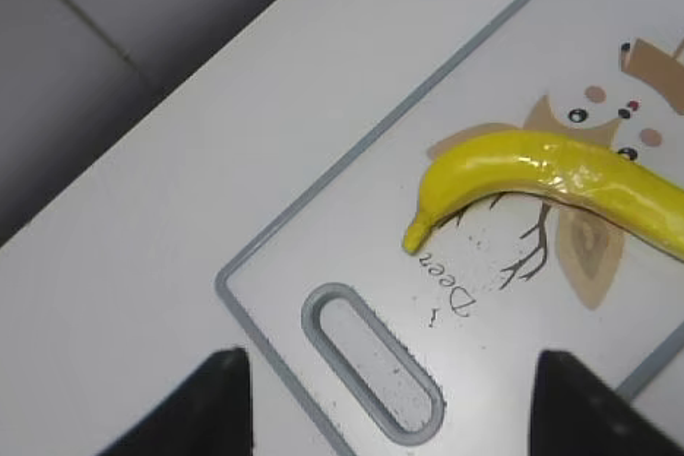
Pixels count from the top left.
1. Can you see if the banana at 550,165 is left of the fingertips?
No
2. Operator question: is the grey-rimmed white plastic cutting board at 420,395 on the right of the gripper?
Yes
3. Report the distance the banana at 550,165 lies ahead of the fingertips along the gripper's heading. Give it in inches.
Approximately 11.2 in
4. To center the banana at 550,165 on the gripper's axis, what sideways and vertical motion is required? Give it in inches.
Right: 3.7 in, then down: 1.7 in
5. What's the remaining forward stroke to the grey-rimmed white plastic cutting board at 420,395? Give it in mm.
Approximately 256 mm
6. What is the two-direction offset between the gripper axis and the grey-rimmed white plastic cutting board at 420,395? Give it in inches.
Right: 0.9 in, then down: 6.8 in
